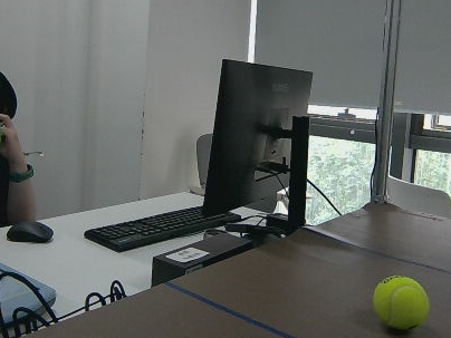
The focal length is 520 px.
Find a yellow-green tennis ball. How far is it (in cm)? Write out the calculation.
Location: (401, 303)
Endpoints: (373, 302), (429, 302)
Size in pixels = 429 - 373 = 56 px
Actual size ≈ 7.2 cm
Depth = focal length × actual size / size in pixels = 520 × 7.2 / 56 = 66.9 cm
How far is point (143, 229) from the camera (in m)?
1.375
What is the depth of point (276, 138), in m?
1.265
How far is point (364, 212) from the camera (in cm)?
139.3
